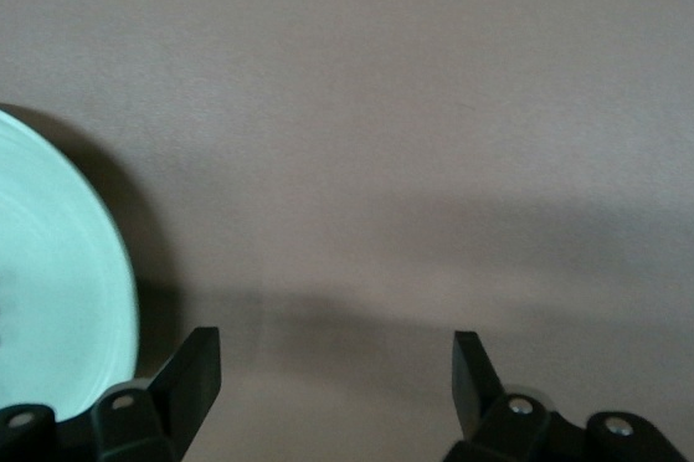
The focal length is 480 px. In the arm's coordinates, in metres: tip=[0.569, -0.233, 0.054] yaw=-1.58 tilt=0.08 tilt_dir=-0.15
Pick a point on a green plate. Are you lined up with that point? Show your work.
Green plate: pixel (41, 230)
Spot straight below the gripper: (343, 311)
Error right in the image ≈ -0.136 m
Error up in the image ≈ 0.041 m
Image right, in the arm's axes = (cos(yaw), sin(yaw)) = (cos(-1.58), sin(-1.58)) = (-0.009, -1.000)
Image up, in the arm's axes = (-sin(yaw), cos(yaw)) = (1.000, -0.009)
Move = error right · image right + error up · image up = -0.136 · (-0.009, -1.000) + 0.041 · (1.000, -0.009) = (0.042, 0.136) m
Target = tip + move = (0.569, -0.233) + (0.042, 0.136) = (0.611, -0.097) m
Length of the move = √(0.042² + 0.136²) = 0.142 m
Lined up (within 0.02 m)? 0.142 ≥ 0.02, so no
